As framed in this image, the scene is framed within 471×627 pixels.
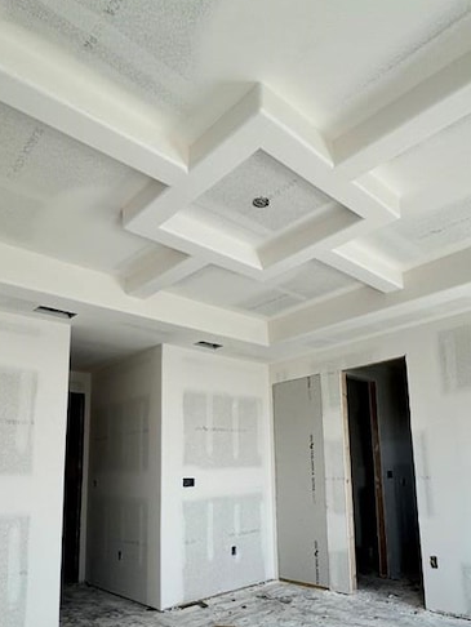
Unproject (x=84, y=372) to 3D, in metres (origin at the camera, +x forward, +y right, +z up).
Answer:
(6.07, -2.02, -0.86)

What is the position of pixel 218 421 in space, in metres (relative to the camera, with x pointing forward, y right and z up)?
(4.97, -0.18, -1.28)

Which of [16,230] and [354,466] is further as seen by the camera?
[354,466]

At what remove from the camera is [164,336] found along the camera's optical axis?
4.56 m

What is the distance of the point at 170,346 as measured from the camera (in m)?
4.84

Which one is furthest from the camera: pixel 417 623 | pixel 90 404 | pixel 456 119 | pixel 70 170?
pixel 90 404

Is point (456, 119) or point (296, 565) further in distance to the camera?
point (296, 565)

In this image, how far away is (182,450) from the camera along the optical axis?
4540mm

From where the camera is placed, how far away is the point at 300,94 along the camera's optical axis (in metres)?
2.19

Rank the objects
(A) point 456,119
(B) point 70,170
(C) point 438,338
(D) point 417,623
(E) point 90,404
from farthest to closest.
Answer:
1. (E) point 90,404
2. (C) point 438,338
3. (D) point 417,623
4. (B) point 70,170
5. (A) point 456,119

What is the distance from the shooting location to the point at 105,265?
370cm

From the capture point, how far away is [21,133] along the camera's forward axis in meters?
2.40

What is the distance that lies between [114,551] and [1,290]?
3.20 m

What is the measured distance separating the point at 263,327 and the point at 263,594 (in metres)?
2.95

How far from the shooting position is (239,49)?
2007 mm

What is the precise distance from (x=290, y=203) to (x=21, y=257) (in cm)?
197

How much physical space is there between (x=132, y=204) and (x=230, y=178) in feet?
2.05

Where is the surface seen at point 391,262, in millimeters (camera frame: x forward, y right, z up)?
(3707, 1291, 374)

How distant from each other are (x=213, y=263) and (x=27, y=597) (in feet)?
9.70

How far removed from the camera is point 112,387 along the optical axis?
5.48 m

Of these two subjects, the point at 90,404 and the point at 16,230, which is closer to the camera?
the point at 16,230

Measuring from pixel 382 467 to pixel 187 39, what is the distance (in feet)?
16.0

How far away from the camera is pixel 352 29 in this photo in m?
1.92
